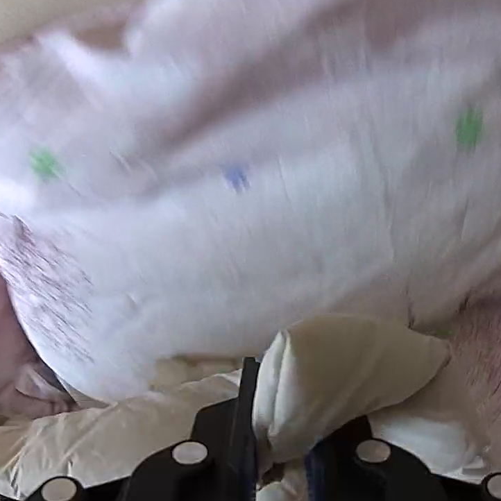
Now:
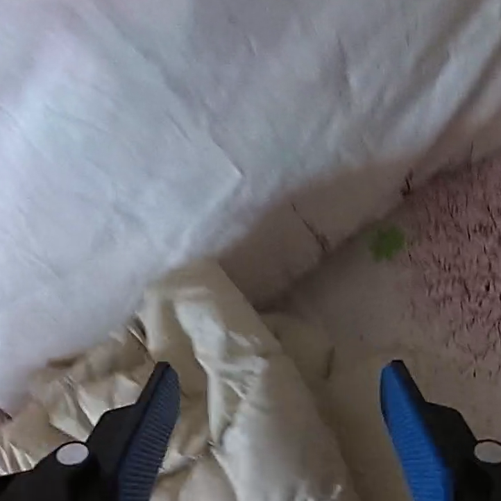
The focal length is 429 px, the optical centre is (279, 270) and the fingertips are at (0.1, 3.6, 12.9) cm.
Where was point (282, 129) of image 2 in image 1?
[424, 241]
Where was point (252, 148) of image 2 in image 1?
[406, 247]
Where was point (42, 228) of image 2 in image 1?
[257, 249]
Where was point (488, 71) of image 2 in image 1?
out of view
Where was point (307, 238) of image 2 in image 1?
[404, 316]
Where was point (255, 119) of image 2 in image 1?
[414, 230]
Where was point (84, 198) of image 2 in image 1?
[299, 240]
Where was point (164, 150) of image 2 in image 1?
[362, 230]
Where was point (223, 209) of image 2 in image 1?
[371, 279]
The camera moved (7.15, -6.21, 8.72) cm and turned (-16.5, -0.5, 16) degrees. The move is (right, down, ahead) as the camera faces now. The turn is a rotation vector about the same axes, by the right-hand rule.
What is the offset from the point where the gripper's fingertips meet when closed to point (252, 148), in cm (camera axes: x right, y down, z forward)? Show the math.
Match in image 1: (406, 247)
Lens distortion: small
With the camera's turn undone = (406, 247) rotated by (16.5, 0.5, -16) degrees = (389, 80)
Parallax in x = 389 - 252 = 137 px
Pixels from centre = 389 - 279 = 110 px
Depth = (focal length × move right - pixels from centre × move ahead) / parallax = (429 × 7.15 - 110 × 8.72) / 137 = (3067.35 - 959.2) / 137 = 2108.15 / 137 = 15.4 cm
Right of the camera = (x - centre x) × depth / focal length = (252 - 279) × 15.4 / 429 = -1.0 cm
Down from the camera = (y - centre y) × depth / focal length = (148 - 270) × 15.4 / 429 = -4.4 cm
Offset = (right, down, depth) - fingertips = (-1.0, -4.4, 15.4) - (0.1, 3.6, 12.9) = (-1.1, -8.0, 2.5) cm
Would the fingertips close on that exact spot? no
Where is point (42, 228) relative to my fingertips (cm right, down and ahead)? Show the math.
Match in image 1: (257, 249)
Lens distortion: too large to triangulate
Depth by eye ≈ 15.6 cm
Right of the camera ≈ -9.7 cm
Down from the camera ≈ -1.7 cm
Offset = (right, down, depth) - fingertips = (-9.7, -1.7, 15.6) - (0.1, 3.6, 12.9) = (-9.8, -5.3, 2.7) cm
Would the fingertips close on that exact spot? no
